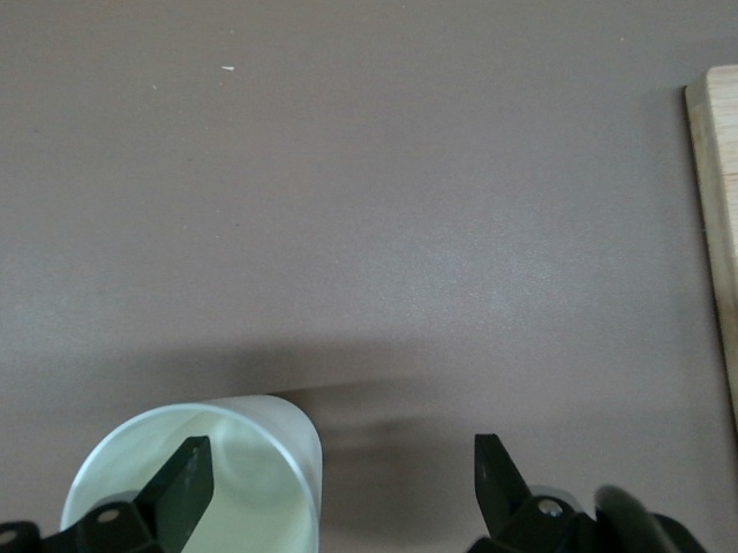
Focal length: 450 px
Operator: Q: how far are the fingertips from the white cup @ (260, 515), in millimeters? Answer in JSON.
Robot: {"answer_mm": 77}
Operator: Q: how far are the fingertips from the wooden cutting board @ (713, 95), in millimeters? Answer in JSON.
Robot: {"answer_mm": 228}
